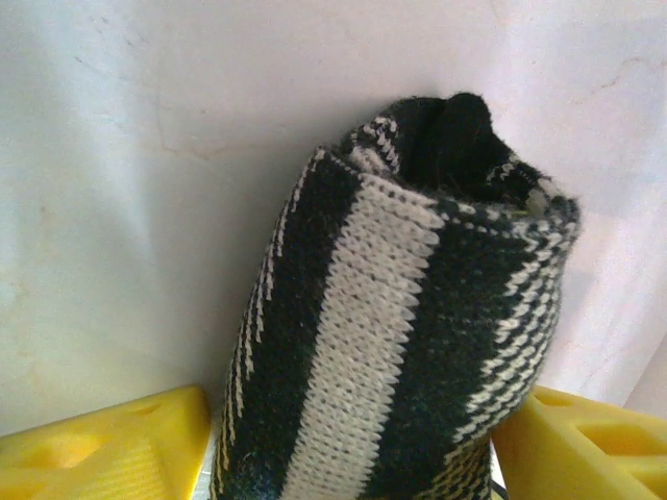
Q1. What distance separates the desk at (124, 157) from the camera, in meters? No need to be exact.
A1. 0.06 m.

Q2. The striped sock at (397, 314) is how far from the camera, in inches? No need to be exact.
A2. 2 in.

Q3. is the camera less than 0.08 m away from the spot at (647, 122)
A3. Nope.

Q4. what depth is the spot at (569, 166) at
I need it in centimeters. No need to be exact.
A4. 15 cm.

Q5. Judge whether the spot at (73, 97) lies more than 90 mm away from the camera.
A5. Nope.

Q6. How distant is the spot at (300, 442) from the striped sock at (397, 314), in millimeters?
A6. 29 mm.

